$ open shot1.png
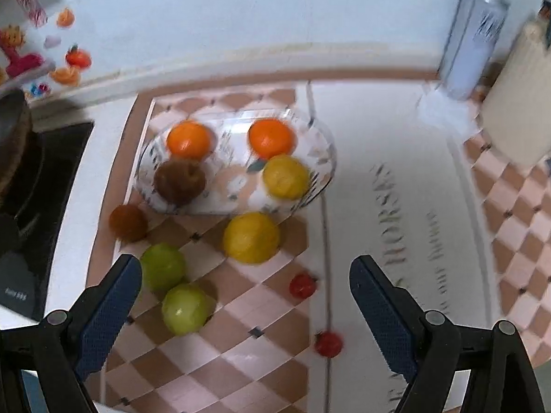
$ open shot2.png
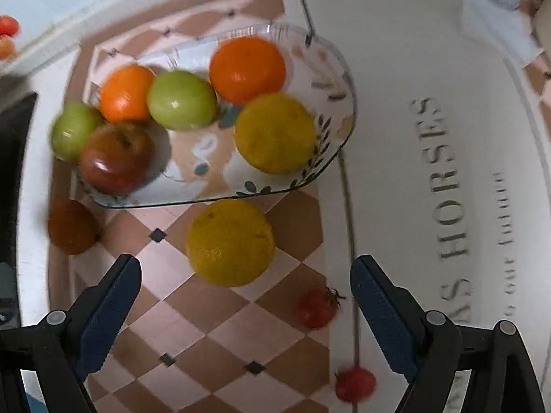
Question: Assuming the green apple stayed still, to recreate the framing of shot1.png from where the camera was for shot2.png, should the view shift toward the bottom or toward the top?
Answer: Toward the top.

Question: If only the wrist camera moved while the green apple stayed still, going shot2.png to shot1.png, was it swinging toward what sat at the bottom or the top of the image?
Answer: The top.

